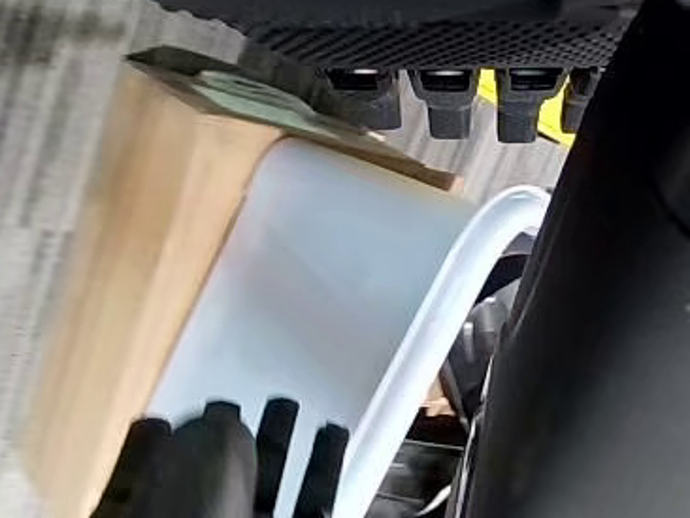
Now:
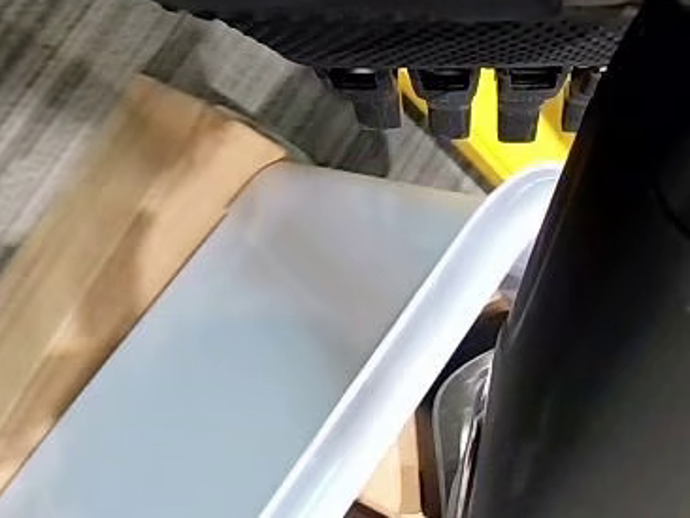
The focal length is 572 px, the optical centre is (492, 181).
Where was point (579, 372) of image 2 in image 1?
on the gripper
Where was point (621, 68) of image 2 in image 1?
on the gripper
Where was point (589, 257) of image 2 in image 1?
on the gripper
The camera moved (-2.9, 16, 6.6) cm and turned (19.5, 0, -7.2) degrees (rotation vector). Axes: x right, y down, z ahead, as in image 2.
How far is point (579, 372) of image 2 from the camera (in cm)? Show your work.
Match in image 1: it moves with the camera, so can't triangulate
Estimated depth ≈ 8.1 cm
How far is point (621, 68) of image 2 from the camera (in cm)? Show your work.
Match in image 1: it moves with the camera, so can't triangulate
Estimated depth ≈ 7.2 cm
